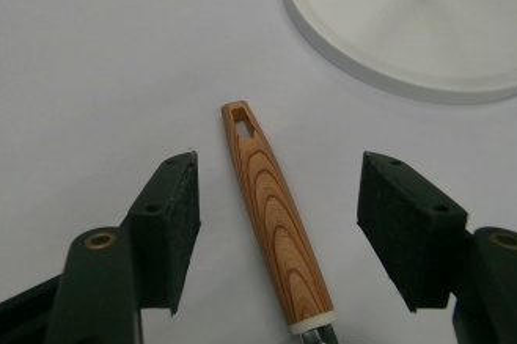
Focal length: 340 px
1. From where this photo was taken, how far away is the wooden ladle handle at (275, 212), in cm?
It's 15.4 cm away.
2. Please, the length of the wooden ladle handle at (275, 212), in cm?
Best guess, 11.6 cm.
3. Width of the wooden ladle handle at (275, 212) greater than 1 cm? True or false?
true
